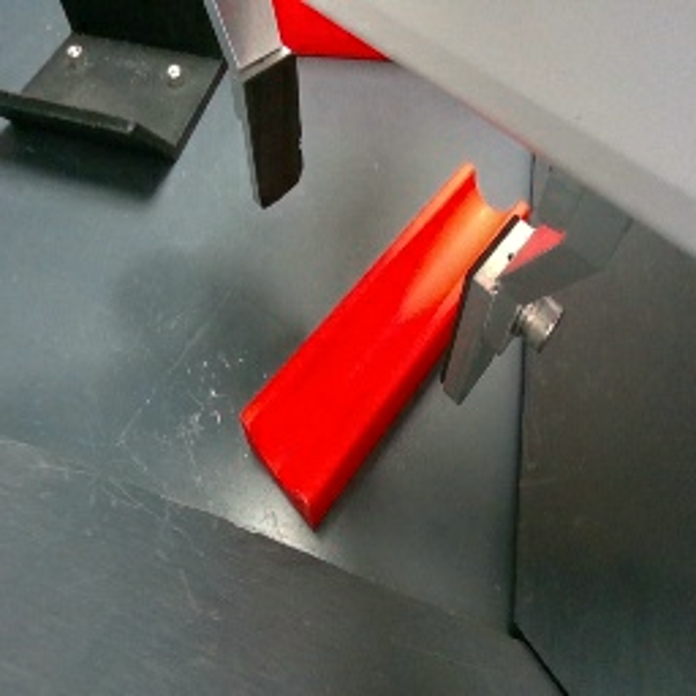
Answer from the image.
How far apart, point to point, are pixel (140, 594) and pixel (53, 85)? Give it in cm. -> 27.3
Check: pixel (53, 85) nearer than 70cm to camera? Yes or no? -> yes
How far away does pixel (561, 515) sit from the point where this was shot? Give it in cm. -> 14.3
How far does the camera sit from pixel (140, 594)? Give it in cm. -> 12.1
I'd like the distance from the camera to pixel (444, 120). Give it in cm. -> 26.6
